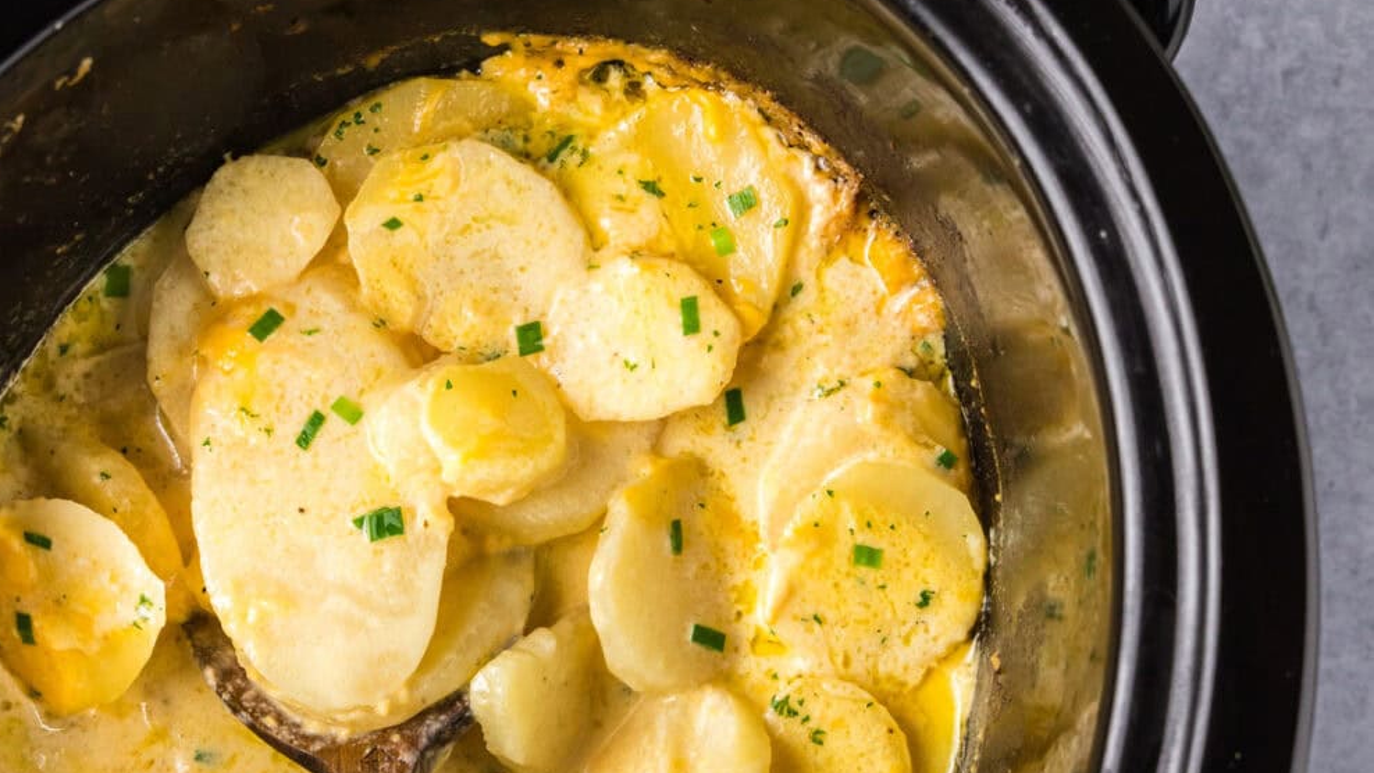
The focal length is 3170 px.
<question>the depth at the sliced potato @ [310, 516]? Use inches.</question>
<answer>22.8 in.</answer>
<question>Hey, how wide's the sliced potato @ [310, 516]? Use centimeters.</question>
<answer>4.5 cm.</answer>
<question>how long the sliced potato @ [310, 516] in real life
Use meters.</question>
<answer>0.072 m.</answer>
